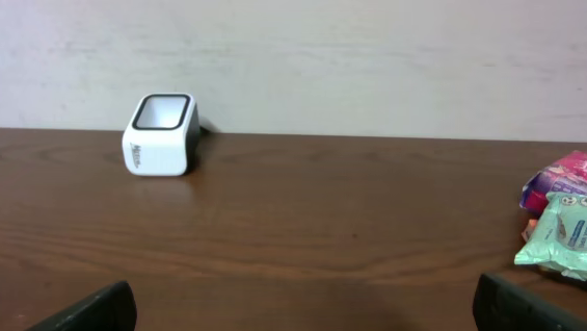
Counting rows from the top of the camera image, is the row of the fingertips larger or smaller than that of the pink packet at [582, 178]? larger
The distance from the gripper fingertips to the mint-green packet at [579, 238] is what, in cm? 33.7
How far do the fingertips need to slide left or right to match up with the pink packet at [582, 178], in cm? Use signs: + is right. +33.0
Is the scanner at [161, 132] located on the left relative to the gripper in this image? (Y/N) Y
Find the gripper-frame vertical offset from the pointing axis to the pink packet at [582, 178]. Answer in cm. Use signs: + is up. -8.3
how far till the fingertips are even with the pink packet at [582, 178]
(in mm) 289
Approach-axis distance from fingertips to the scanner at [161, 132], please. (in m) 0.378
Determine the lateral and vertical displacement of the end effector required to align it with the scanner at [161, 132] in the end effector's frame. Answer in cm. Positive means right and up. -19.1, -5.4
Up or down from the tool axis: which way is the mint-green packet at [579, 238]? down
